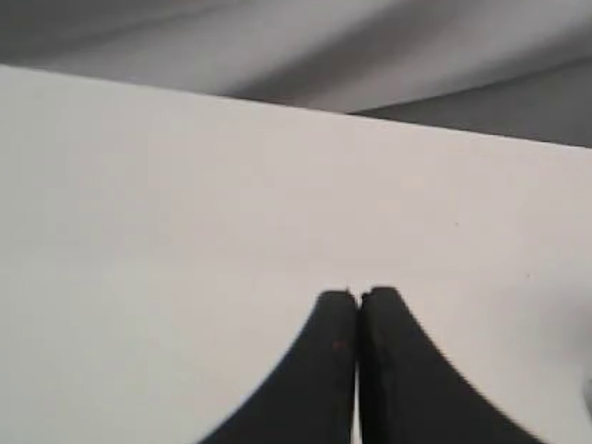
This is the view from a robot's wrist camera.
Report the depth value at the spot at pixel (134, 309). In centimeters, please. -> Somewhere near 46.4cm.
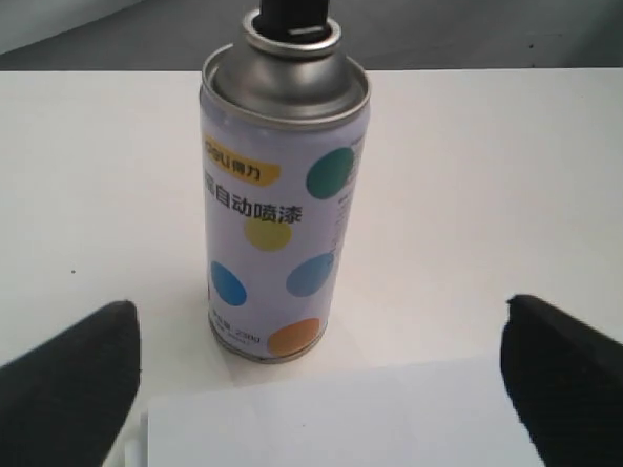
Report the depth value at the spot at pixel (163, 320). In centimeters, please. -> Somewhere near 25.5cm.
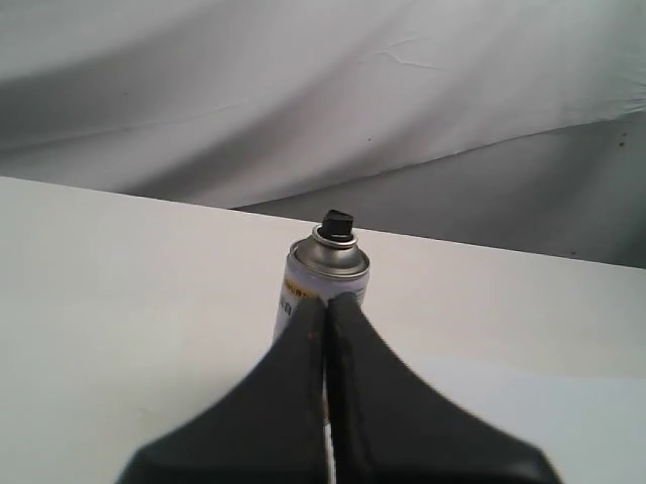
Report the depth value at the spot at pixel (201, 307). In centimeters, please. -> Somewhere near 48.5cm.
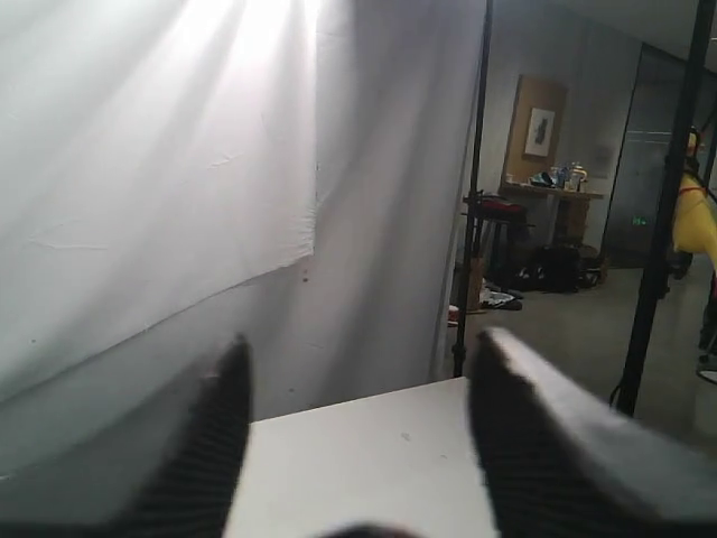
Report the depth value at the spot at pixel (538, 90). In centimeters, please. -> Somewhere near 530.1cm.
